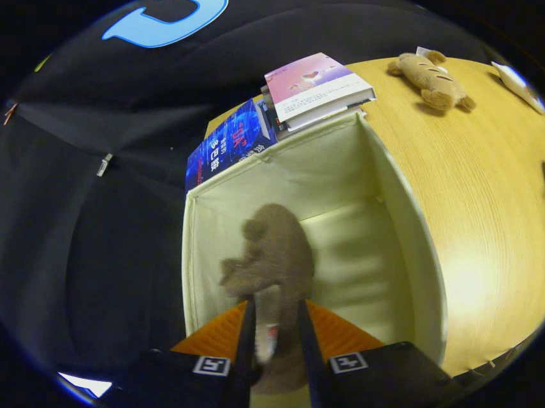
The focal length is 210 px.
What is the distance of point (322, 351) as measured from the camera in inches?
2.71

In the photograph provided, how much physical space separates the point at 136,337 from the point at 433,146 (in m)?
1.091

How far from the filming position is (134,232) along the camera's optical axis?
0.699 metres

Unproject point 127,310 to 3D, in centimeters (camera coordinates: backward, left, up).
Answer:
(-55.0, 56.4, -44.9)

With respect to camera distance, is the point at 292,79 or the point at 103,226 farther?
the point at 103,226

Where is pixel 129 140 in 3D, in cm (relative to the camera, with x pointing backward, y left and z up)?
(-70.1, 60.8, 32.7)

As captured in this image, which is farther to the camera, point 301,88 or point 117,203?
point 117,203

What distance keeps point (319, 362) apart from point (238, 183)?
0.195 m

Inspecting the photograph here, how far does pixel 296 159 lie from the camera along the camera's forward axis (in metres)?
0.192

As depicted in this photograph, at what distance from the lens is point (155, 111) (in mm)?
639

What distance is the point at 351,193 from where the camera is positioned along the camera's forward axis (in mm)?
255

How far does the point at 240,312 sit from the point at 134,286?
0.769 m

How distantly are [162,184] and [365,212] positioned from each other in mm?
856

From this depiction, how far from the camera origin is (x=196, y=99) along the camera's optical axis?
629 mm

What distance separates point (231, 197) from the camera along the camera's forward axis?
0.238 m

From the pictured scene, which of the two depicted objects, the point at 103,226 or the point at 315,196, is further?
the point at 103,226

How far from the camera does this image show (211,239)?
214 mm
